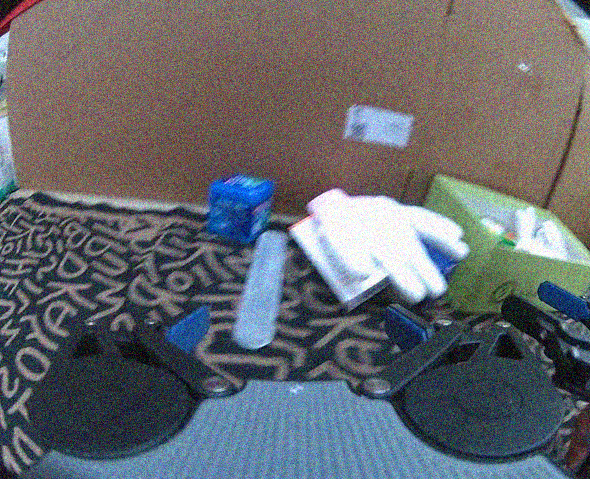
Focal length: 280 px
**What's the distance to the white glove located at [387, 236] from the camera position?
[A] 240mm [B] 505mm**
[A]

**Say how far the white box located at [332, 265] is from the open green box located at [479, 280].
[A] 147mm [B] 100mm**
[A]

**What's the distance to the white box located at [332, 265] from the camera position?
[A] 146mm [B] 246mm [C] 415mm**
[B]

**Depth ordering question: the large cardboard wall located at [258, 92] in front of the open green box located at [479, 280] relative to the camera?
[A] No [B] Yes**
[A]

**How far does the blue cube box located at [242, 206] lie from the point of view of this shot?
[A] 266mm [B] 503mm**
[A]

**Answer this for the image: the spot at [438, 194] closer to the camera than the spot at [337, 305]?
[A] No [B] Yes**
[A]

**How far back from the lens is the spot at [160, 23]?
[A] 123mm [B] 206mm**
[B]

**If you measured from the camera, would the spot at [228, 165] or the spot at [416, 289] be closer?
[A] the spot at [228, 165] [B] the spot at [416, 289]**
[B]

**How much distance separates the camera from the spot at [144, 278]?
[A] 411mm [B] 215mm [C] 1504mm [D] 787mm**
[B]

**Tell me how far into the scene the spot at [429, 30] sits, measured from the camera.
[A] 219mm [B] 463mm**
[A]

